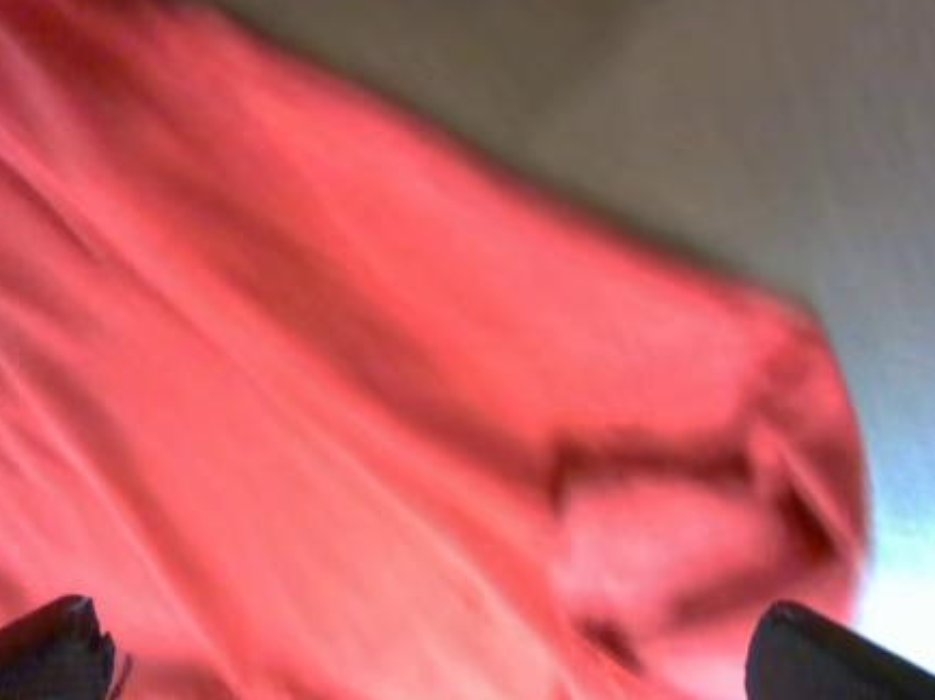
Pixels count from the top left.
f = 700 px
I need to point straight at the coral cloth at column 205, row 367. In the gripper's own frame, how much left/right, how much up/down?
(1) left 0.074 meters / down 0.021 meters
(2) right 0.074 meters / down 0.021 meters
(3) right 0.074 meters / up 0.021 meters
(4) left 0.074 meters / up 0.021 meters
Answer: (1) left 0.074 meters / down 0.021 meters
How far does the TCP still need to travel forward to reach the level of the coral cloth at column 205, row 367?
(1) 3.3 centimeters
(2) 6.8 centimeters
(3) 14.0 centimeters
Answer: (3) 14.0 centimeters
